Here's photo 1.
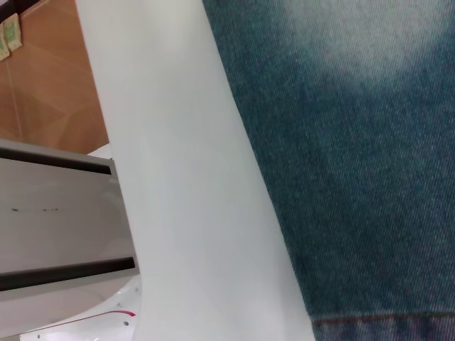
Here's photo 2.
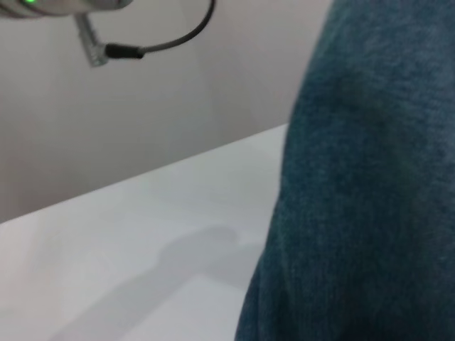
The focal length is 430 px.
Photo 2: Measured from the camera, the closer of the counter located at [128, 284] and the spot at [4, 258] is the counter located at [128, 284].
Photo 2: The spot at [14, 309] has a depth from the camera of 0.44 m.
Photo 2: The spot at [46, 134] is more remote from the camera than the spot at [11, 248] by 0.36 m.
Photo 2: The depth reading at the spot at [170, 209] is 0.54 m.
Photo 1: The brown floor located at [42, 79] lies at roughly 1.32 m from the camera.
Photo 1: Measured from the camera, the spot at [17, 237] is 0.48 m away.
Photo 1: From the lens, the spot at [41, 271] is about 0.49 m away.
